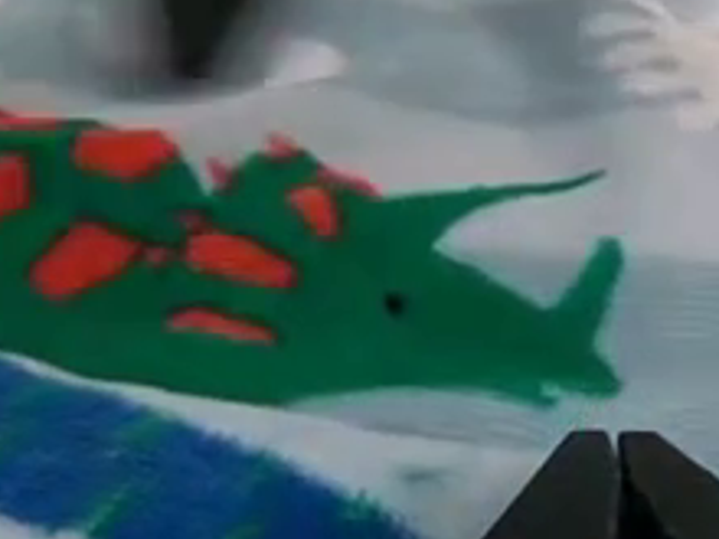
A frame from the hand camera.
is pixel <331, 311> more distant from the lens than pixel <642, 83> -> nope
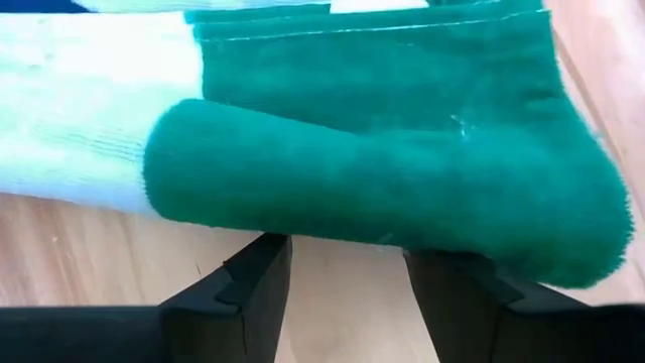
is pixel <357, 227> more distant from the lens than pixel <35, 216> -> nope
